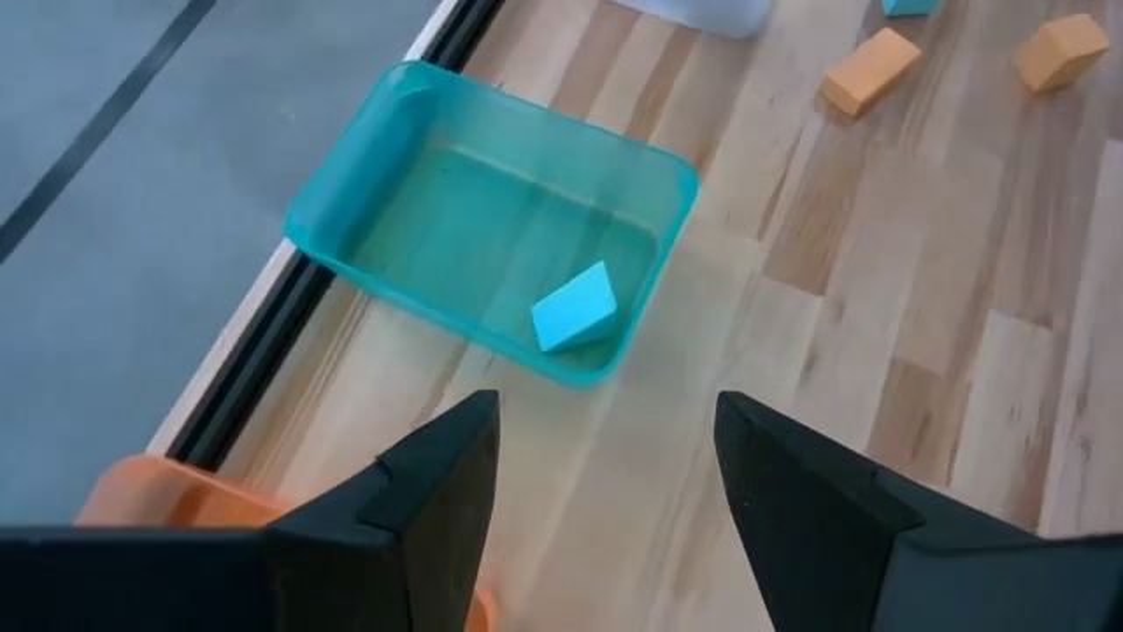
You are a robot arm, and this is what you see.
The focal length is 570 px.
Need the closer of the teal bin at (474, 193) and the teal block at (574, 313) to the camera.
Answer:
teal block
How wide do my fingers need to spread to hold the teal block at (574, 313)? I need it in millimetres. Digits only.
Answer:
33
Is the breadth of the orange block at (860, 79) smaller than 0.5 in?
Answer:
No.
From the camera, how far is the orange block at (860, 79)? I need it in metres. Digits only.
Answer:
0.358
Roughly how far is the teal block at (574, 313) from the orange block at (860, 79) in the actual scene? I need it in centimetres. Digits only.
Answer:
24.2
